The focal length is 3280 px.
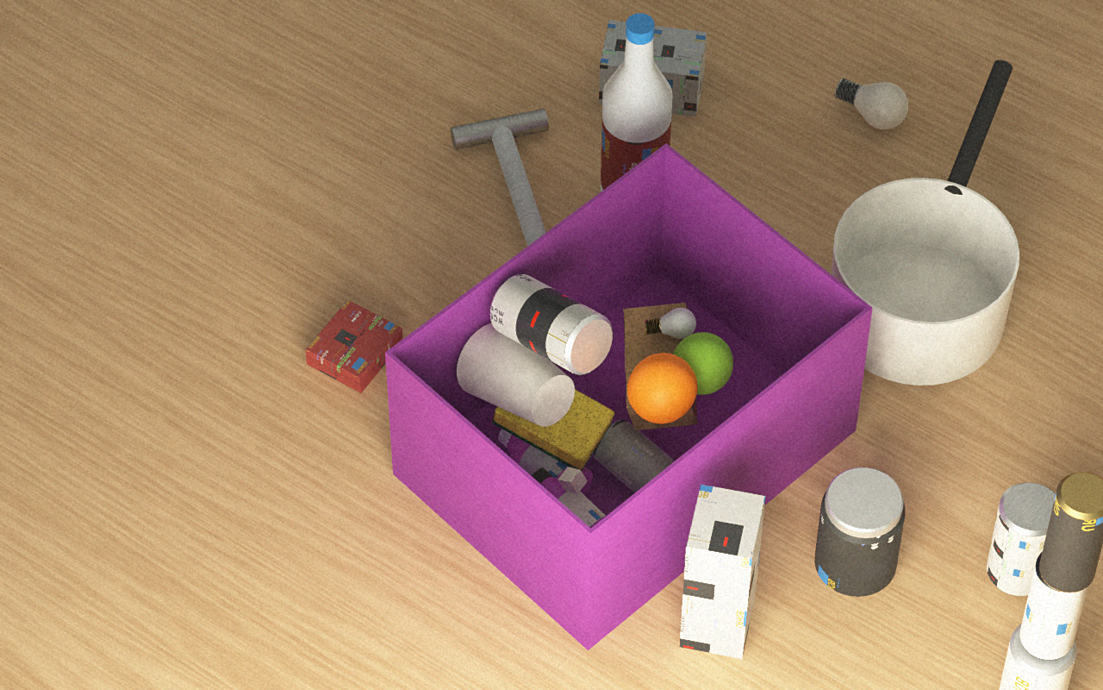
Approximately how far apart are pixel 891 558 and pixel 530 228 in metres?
0.591

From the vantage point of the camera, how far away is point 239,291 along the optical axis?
11.941 ft

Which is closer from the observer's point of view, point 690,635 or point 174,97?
point 690,635

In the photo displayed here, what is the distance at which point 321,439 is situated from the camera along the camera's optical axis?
352.3 cm

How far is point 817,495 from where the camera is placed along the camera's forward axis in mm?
3482

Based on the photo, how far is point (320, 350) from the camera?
355.7cm

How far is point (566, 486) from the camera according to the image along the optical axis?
133.14 inches

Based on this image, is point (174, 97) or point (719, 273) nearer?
point (719, 273)

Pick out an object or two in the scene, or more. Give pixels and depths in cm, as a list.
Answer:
- can [1050, 618]: 315.7 cm
- bulb [673, 323]: 341.9 cm

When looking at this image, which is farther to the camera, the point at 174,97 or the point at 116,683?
the point at 174,97

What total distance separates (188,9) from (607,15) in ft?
1.628

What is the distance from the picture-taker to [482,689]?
131.51 inches

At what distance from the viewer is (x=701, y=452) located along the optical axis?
3.264 metres

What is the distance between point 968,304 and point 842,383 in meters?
0.274

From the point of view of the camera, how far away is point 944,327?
11.411ft

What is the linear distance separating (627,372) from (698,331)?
0.191 m

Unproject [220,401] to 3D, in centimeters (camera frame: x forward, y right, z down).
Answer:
(355.2, -35.9, 6.1)

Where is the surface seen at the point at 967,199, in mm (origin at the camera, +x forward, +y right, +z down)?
(3592, 455, -159)
